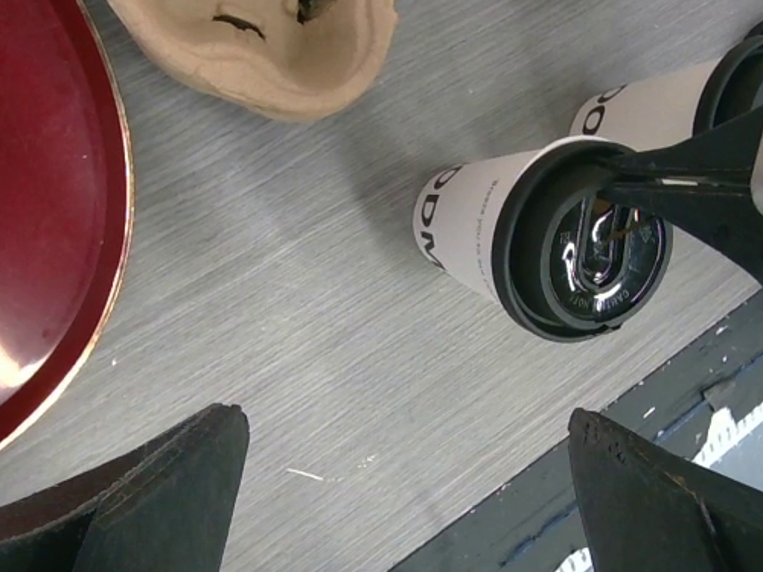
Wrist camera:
Q: Which way to the plate at (29, 177) from the tool tip, left or right?
A: left
Q: How far must the fingertips go to be at the cup at (517, 225)? I need it in mm.
A: 121
Q: What is the remaining forward travel for the fingers to reach the plate at (29, 177)? I need it in mm.
A: 138
